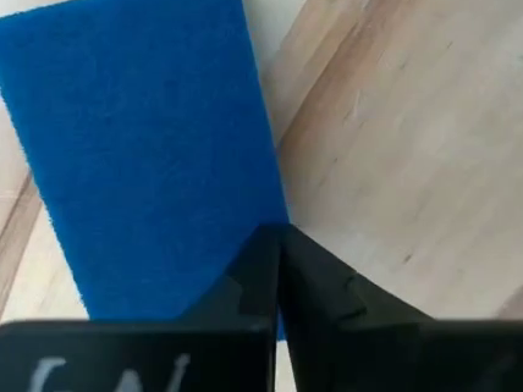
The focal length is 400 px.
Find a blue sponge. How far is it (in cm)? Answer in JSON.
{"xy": [124, 67], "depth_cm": 9.7}
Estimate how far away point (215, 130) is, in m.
0.102
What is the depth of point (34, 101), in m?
0.099
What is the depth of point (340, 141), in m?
0.110
